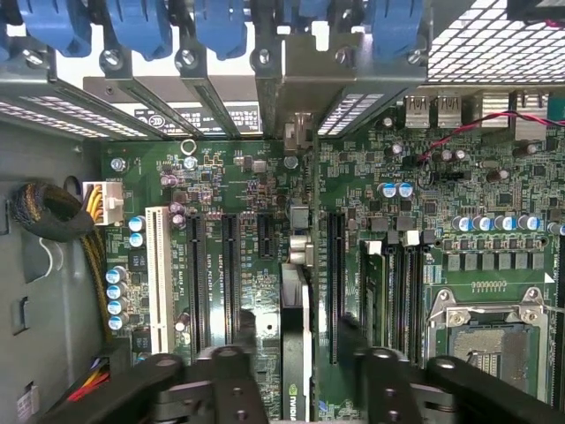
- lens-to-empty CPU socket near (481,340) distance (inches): 8.4
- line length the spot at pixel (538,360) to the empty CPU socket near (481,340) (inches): 1.6
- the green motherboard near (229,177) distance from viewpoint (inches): 8.0
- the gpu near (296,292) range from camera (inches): 5.6
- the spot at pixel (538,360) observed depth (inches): 8.4
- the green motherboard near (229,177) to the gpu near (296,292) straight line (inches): 3.5
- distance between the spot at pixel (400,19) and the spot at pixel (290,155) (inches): 4.9
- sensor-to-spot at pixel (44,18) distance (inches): 3.1
